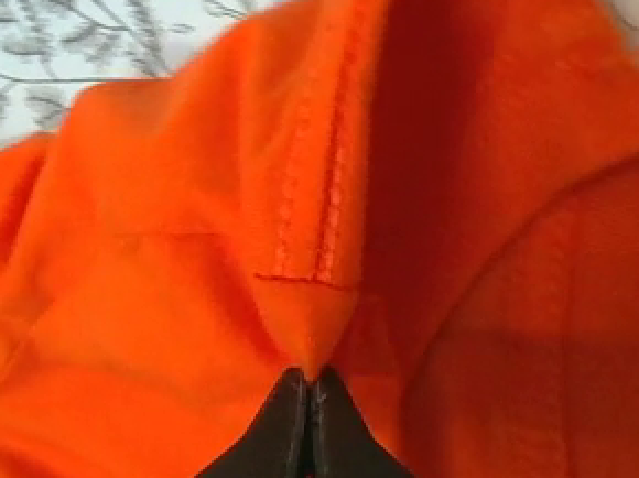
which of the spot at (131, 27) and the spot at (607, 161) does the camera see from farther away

The spot at (131, 27), I'd say.

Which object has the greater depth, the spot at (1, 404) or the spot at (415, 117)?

The spot at (1, 404) sits farther back.

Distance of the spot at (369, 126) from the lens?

Close to 15.4 cm.

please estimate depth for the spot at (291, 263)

Roughly 15.7 cm.

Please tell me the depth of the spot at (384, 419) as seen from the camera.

17.5 cm.

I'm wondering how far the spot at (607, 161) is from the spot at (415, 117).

Somewhere around 3.6 cm.

